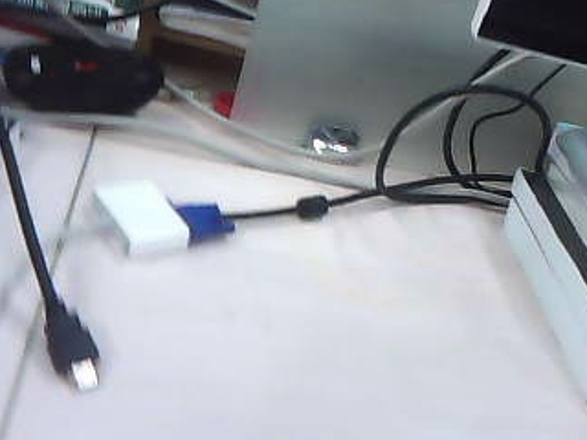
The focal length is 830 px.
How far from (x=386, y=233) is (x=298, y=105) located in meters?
0.150

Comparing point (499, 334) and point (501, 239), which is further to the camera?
point (501, 239)

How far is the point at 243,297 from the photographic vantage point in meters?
0.506

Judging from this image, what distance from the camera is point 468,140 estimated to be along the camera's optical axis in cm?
68.7

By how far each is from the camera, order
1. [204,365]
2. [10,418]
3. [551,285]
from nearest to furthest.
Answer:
[10,418] < [204,365] < [551,285]

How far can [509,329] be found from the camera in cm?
55.0

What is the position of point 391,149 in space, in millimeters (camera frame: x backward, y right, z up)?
(-643, 76, 55)

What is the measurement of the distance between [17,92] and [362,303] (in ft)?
0.977

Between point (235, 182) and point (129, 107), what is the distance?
112mm

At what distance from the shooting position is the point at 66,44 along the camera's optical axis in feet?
2.137

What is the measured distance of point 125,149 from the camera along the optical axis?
0.620 metres

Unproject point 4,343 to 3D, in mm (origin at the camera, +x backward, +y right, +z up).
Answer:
(-429, -141, -60)

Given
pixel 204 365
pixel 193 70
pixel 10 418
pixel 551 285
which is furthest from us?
pixel 193 70

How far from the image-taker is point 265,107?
698mm

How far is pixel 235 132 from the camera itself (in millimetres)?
685

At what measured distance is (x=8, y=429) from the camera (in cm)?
38.7

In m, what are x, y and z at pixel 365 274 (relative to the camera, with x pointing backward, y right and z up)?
(-0.560, 0.049, -0.036)

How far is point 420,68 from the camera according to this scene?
0.668 metres

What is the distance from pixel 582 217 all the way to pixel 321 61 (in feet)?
0.792

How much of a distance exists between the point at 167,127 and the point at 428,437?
32.6 centimetres

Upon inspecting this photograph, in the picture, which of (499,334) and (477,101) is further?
(477,101)

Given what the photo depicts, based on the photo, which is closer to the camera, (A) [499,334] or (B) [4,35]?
(A) [499,334]

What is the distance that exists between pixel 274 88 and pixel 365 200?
0.126 m
